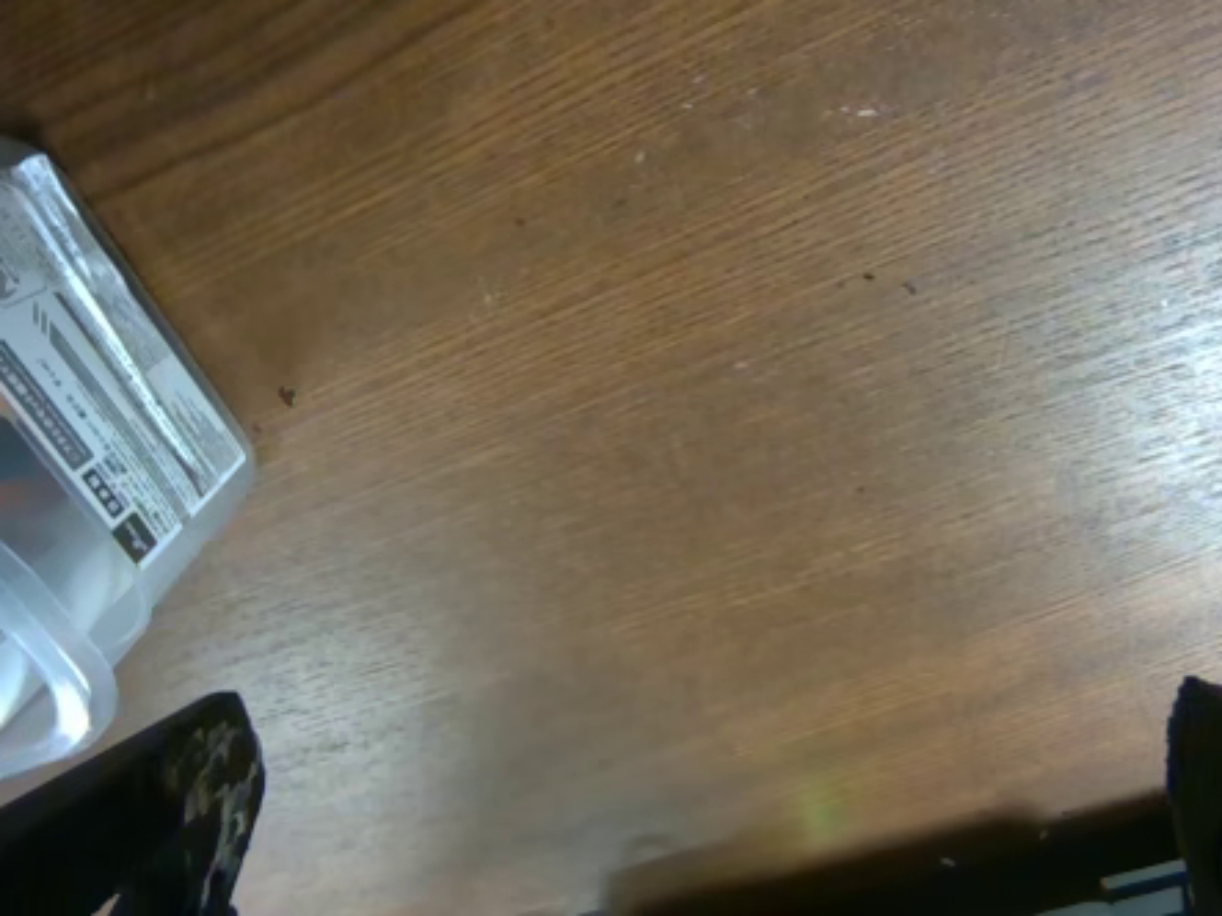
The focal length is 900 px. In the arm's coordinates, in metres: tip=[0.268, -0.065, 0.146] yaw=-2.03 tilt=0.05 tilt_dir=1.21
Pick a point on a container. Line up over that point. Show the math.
Container: at (28, 451)
Spot straight below the gripper: (710, 298)
Gap right in the picture ≈ -0.142 m
Gap up in the picture ≈ -0.015 m
Picture right, in the arm's axes = (cos(yaw), sin(yaw)) = (cos(-2.03), sin(-2.03)) = (-0.443, -0.896)
Picture up, in the arm's axes = (-sin(yaw), cos(yaw)) = (0.896, -0.443)
Move = gap right × picture right + gap up × picture up = -0.142 × (-0.443, -0.896) + (-0.015) × (0.896, -0.443) = (0.049, 0.134) m
New position = tip + move = (0.268, -0.065) + (0.049, 0.134) = (0.317, 0.069) m
Length of the move = √(0.049² + 0.134²) = 0.143 m
Lined up before the move (within 0.02 m)? 0.143 ≥ 0.02, so no
